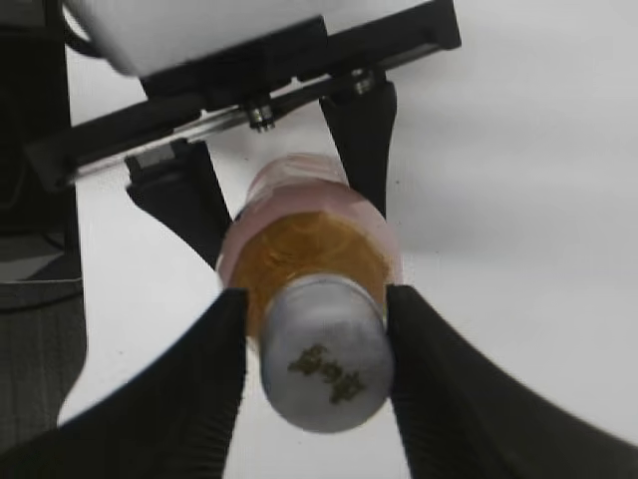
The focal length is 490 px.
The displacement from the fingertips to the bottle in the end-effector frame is 0.1cm left, 1.2cm up and 1.6cm forward.
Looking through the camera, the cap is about 9.6cm away.
